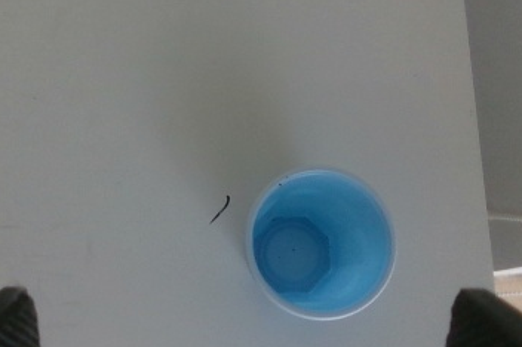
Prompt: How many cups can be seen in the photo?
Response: One

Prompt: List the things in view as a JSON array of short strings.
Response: ["blue cup", "thin dark mark or sliver", "light grey surface", "dark gripper fingertips"]

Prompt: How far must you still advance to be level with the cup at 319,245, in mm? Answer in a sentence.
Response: Measured along the approach axis, the fingertips are short of the cup at 319,245 by 244 millimeters.

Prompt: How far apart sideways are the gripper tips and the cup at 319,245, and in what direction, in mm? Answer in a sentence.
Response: Laterally, the cup at 319,245 lies away from the gripper tips by 58 millimeters right.

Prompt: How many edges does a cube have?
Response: Twelve

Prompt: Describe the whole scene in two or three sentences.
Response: A blue cup with a pale rim sits on a plain light grey surface, seen from above. A small, thin dark mark or sliver lies to the left of the cup. Dark gripper fingertips show at the lower left and lower right edges.

